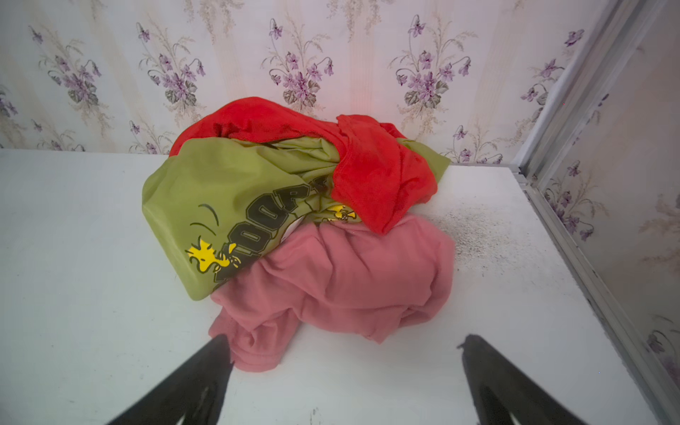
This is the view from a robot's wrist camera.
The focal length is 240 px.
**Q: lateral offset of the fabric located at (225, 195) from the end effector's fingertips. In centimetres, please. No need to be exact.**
11 centimetres left

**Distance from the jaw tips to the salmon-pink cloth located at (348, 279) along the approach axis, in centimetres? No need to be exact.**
~13 centimetres

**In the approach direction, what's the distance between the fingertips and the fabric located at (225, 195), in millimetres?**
~139 millimetres

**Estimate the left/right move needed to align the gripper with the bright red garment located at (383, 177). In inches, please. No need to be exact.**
2 inches right

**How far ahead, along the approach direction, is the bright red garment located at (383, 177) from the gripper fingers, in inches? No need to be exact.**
~9 inches

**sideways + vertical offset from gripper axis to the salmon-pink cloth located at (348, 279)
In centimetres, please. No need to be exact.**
1 centimetre right, 9 centimetres down

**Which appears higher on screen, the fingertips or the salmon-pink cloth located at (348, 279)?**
the salmon-pink cloth located at (348, 279)

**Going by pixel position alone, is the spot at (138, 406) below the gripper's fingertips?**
yes

